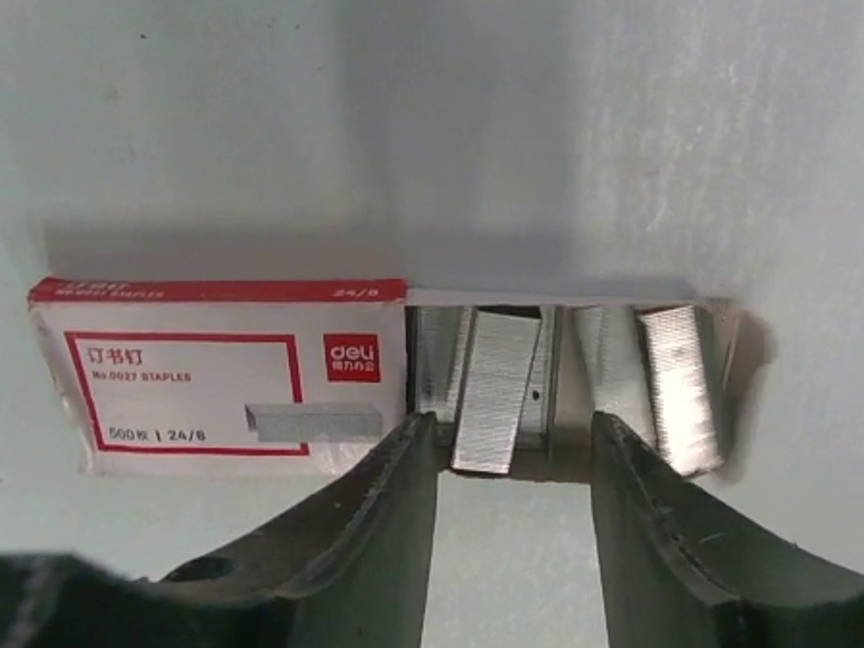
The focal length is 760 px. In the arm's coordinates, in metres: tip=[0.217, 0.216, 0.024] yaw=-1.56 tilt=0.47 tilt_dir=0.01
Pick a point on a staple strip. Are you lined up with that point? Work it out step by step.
Staple strip: at (499, 389)
Where the gripper would land: (512, 431)
Gap right in the image ≈ -0.002 m
Gap up in the image ≈ 0.010 m
Image right, in the arm's axes = (cos(yaw), sin(yaw)) = (cos(-1.56), sin(-1.56)) = (0.011, -1.000)
Image up, in the arm's axes = (-sin(yaw), cos(yaw)) = (1.000, 0.011)
Move = gap right · image right + gap up · image up = -0.002 · (0.011, -1.000) + 0.010 · (1.000, 0.011) = (0.010, 0.002) m
New position = tip + move = (0.217, 0.216) + (0.010, 0.002) = (0.227, 0.218) m
Distance to move = √(0.010² + 0.002²) = 0.010 m
Lined up (within 0.02 m)? 0.010 < 0.02, so yes
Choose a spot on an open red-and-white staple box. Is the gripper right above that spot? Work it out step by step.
Open red-and-white staple box: at (224, 375)
Where the gripper would land: (512, 431)
Gap right in the image ≈ -0.052 m
Gap up in the image ≈ 0.016 m
Image right, in the arm's axes = (cos(yaw), sin(yaw)) = (cos(-1.56), sin(-1.56)) = (0.011, -1.000)
Image up, in the arm's axes = (-sin(yaw), cos(yaw)) = (1.000, 0.011)
Move = gap right · image right + gap up · image up = -0.052 · (0.011, -1.000) + 0.016 · (1.000, 0.011) = (0.015, 0.052) m
New position = tip + move = (0.217, 0.216) + (0.015, 0.052) = (0.232, 0.268) m
Distance to move = √(0.015² + 0.052²) = 0.054 m
Lined up (within 0.02 m)? 0.054 ≥ 0.02, so no
